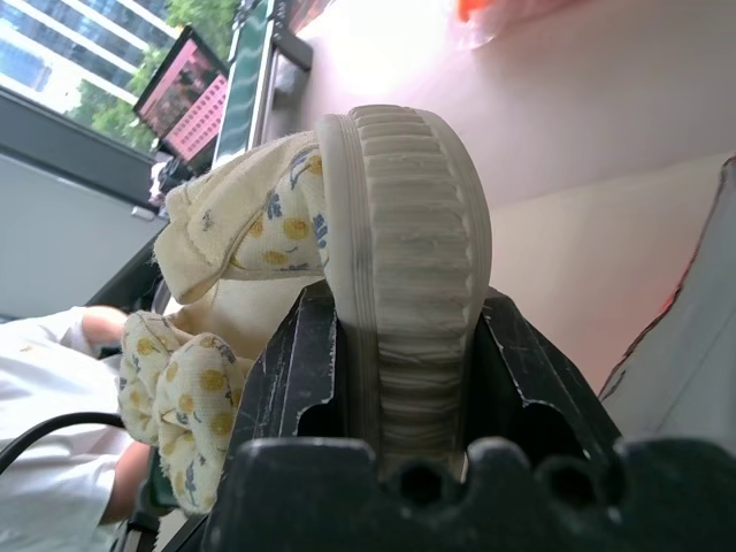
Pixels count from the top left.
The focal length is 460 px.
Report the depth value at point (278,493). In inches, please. 2.1in
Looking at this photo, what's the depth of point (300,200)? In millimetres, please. 84mm
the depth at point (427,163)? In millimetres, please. 75mm
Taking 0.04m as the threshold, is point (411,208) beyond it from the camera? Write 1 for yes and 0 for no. 1
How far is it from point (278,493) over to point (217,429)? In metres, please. 0.042m
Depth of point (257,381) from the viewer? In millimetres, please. 64mm
